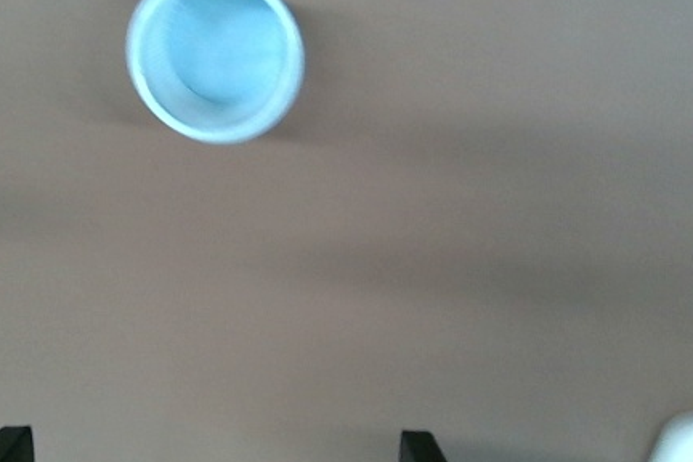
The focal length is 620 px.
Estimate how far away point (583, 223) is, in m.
0.463
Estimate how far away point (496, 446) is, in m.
0.537
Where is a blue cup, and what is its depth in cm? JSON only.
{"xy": [214, 40], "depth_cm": 41.6}
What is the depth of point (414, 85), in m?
0.429
